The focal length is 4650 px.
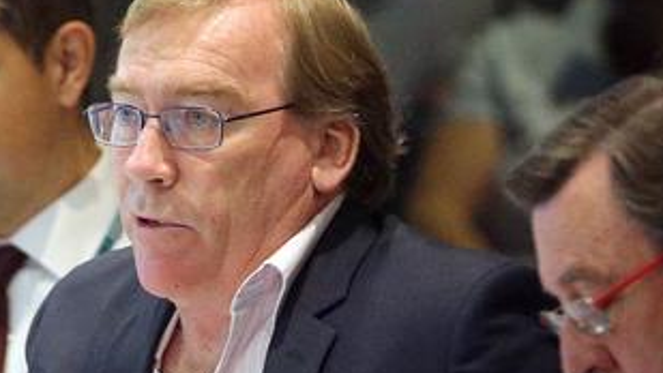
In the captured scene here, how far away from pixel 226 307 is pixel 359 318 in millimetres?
159

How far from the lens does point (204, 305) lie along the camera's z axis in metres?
5.30

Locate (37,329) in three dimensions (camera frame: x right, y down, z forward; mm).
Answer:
(-366, 177, 5782)

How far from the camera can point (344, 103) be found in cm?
544

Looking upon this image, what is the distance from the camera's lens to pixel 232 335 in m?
5.25

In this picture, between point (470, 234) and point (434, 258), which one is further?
point (470, 234)

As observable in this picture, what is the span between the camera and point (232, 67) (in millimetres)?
5340

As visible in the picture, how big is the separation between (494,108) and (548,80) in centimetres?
14

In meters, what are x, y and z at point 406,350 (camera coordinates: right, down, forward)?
(0.08, 0.18, 5.15)

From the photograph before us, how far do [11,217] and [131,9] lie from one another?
1.16 meters

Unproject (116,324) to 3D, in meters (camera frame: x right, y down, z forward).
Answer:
(-0.26, 0.17, 5.55)

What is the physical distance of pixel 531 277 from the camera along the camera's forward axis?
5.21 metres

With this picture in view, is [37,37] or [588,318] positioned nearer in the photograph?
[588,318]

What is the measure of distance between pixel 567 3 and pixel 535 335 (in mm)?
5787

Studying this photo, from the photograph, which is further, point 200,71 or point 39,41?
point 39,41

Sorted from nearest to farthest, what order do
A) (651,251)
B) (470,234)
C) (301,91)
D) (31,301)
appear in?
(651,251)
(301,91)
(31,301)
(470,234)

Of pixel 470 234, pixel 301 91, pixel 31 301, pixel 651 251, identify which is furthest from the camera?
pixel 470 234

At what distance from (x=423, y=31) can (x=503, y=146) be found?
1.16 feet

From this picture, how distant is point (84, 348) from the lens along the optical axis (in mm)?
5537

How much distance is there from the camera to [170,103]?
532cm

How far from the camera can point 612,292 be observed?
4572mm

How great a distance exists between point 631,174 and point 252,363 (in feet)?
2.71

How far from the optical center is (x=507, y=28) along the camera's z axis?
10920 millimetres
